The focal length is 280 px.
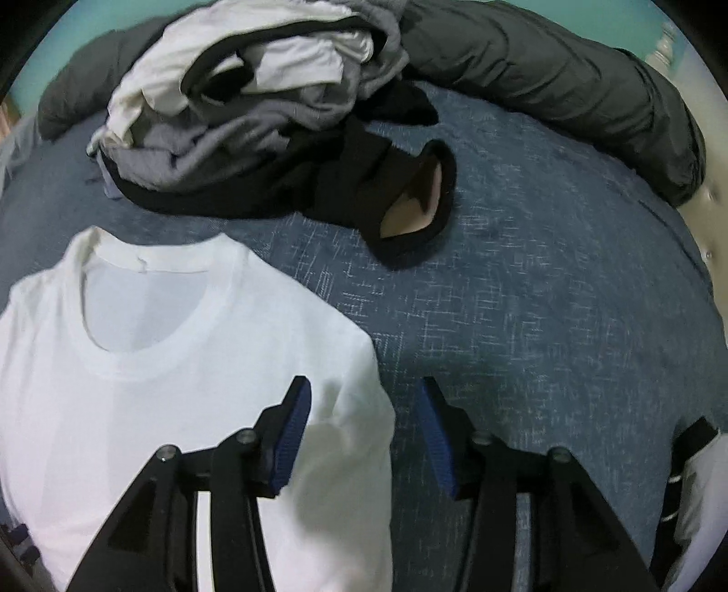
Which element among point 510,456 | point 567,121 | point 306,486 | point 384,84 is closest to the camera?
point 510,456

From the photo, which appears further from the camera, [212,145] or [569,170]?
[569,170]

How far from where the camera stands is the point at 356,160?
0.18 meters

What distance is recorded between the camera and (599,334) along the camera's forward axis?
0.18 meters

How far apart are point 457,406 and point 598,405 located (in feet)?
0.43

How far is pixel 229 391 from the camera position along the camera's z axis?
14.0 cm

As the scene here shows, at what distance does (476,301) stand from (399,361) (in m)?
0.07

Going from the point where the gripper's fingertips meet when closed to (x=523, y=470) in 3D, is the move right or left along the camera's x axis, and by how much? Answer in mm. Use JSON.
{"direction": "right", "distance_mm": 45}

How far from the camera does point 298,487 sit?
120 millimetres

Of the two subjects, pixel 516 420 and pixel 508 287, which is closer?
pixel 516 420

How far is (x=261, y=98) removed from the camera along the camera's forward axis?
0.18 metres

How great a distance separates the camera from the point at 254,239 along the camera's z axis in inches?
7.51

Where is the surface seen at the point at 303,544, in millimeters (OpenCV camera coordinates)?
(-32, 122, 108)

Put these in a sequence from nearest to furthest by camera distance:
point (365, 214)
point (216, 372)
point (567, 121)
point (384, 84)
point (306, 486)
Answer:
point (306, 486), point (216, 372), point (365, 214), point (384, 84), point (567, 121)

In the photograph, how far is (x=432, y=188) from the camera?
0.18 m

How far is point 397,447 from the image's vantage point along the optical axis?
14.3 centimetres

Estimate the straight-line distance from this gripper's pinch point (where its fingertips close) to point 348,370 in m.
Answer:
0.02

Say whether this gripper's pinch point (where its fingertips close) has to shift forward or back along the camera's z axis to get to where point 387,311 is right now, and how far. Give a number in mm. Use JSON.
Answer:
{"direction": "forward", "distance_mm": 47}

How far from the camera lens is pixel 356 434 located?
13.4 centimetres

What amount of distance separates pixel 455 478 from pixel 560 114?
543 millimetres

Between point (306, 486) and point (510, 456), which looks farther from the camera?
point (306, 486)

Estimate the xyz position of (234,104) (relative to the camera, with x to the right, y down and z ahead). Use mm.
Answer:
(-115, -183, 175)

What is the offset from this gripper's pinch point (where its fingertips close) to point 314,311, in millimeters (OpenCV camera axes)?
(-30, -38, 31)

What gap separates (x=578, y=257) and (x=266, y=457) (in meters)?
0.29

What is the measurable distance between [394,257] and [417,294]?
0.104ft

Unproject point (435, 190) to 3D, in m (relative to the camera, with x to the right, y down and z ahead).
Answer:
(0.051, -0.088, 0.183)

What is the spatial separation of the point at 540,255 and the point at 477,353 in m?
0.12
